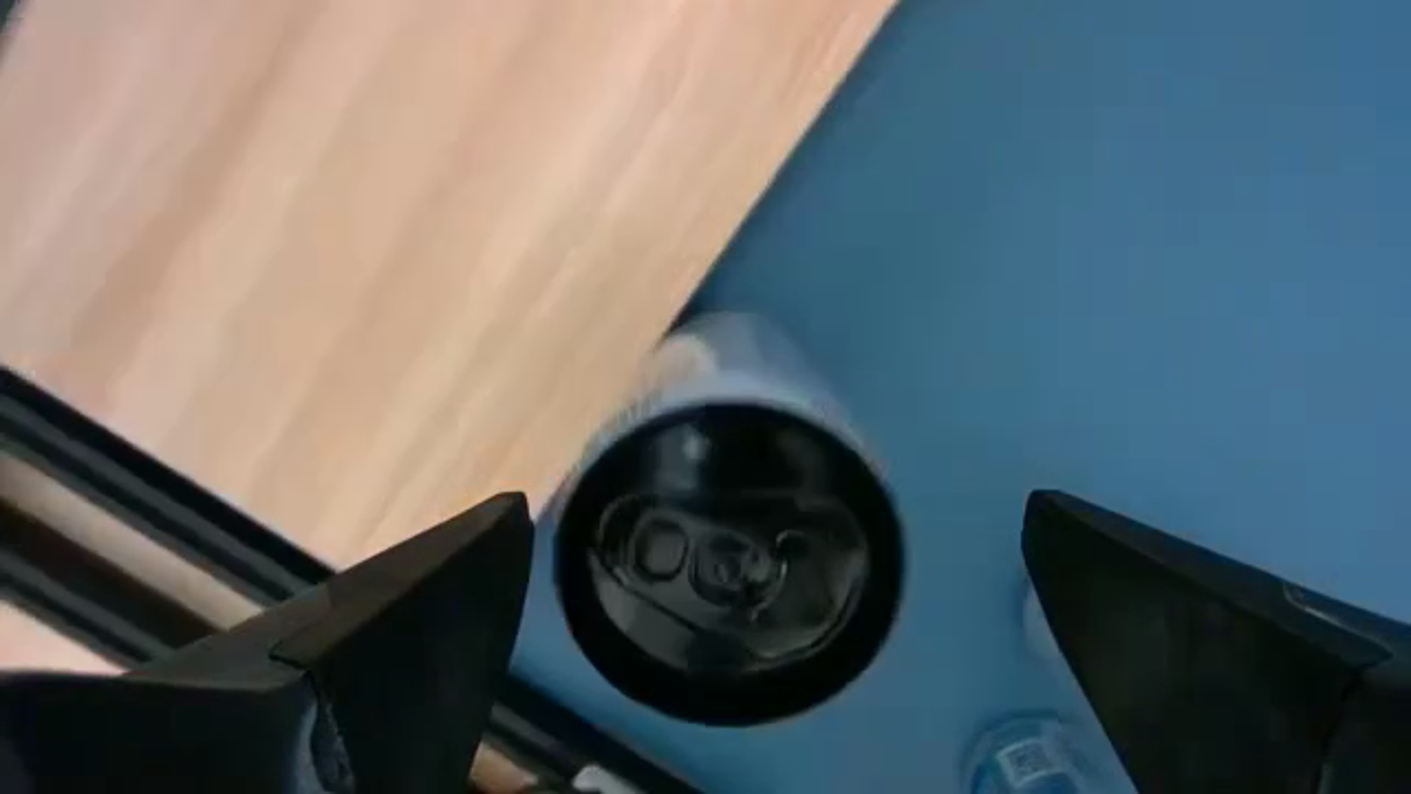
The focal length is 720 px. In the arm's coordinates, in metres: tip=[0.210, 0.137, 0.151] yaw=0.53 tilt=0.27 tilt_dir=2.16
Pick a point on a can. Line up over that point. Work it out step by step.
Can: pixel (728, 541)
Spot straight below the gripper: (778, 529)
Offset right in the picture ≈ -0.008 m
Offset up in the picture ≈ -0.001 m
Picture right, in the arm's axes = (cos(yaw), sin(yaw)) = (cos(0.53), sin(0.53)) = (0.863, 0.506)
Picture up, in the arm's axes = (-sin(yaw), cos(yaw)) = (-0.506, 0.863)
Move = offset right * picture right + offset up * picture up = -0.008 * (0.863, 0.506) + (-0.001) * (-0.506, 0.863) = (-0.006, -0.005) m
Goal = tip + move = (0.210, 0.137) + (-0.006, -0.005) = (0.204, 0.132) m
Distance to move = sqrt((-0.006)^2 + (-0.005)^2) = 0.008 m
Already lined up (within 0.02 m)? 0.008 < 0.02, so yes
